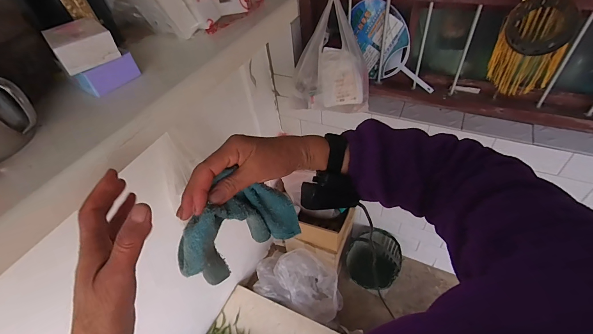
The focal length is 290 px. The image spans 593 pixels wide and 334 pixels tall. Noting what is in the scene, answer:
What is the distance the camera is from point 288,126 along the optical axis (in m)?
1.325

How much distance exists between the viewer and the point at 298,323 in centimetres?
123.2

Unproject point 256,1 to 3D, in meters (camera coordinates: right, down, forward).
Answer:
(-0.077, -0.326, 0.569)

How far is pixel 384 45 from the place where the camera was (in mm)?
1011

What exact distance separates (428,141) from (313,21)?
811mm

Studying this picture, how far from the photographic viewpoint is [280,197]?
35.7 cm

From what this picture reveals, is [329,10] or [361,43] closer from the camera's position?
[329,10]

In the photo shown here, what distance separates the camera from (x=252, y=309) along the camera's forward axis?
128.8 centimetres

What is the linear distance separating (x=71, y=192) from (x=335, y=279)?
122.4cm

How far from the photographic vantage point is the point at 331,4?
3.048ft

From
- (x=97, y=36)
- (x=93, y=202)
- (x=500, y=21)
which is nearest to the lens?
(x=93, y=202)

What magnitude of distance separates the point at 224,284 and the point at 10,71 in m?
1.173

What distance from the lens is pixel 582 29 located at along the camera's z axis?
28.00 inches

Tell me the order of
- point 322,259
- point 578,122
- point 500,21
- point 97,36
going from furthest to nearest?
point 322,259 → point 578,122 → point 500,21 → point 97,36

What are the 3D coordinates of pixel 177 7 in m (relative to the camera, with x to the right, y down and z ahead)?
(-0.187, -0.251, 0.457)

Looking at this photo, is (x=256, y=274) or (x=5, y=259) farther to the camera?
(x=256, y=274)

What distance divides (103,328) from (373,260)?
1369 millimetres

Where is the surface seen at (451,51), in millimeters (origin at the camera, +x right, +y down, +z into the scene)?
(513, -381, 949)

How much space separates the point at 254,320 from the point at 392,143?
1.159 metres

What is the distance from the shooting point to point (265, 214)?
35.6cm

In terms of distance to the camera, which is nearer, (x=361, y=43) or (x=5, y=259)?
(x=5, y=259)

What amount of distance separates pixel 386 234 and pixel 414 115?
705 mm

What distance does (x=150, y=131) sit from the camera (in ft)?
1.241
